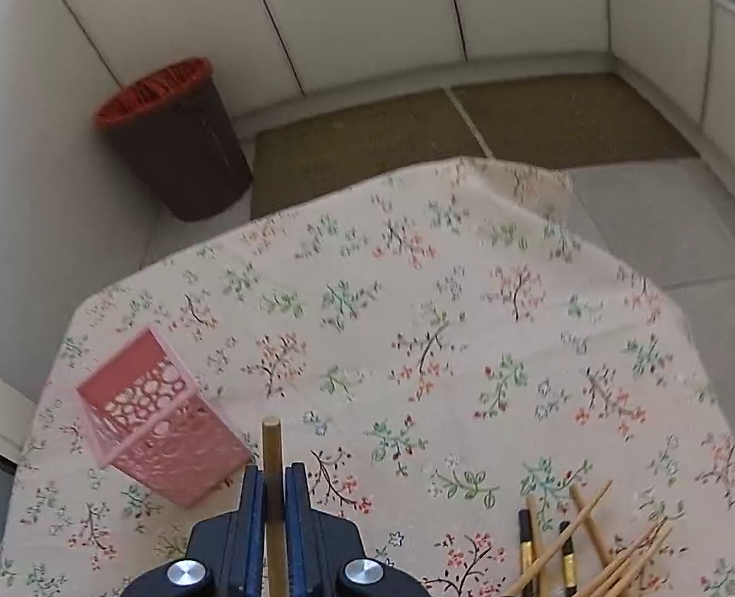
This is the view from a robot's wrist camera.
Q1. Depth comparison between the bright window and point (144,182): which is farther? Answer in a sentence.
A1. No bright window in view, so I can't say.

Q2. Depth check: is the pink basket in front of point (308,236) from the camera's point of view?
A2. Yes.

